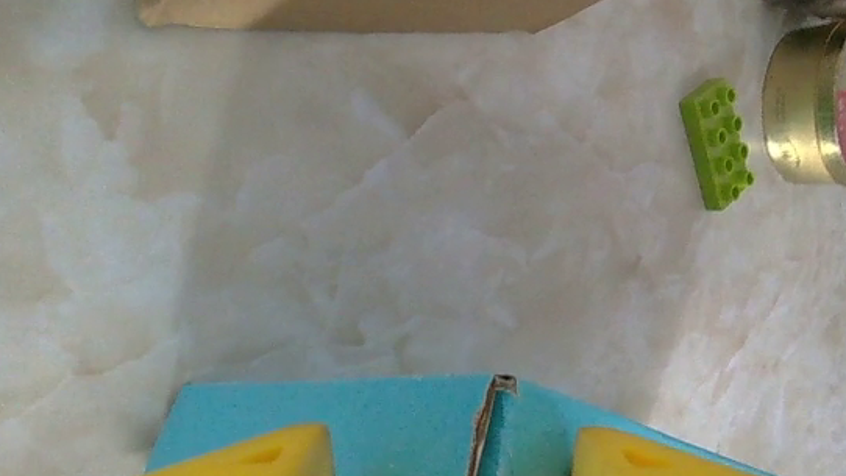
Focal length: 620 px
longest side of the green brick	62 millimetres
depth of the gold tin	328 millimetres
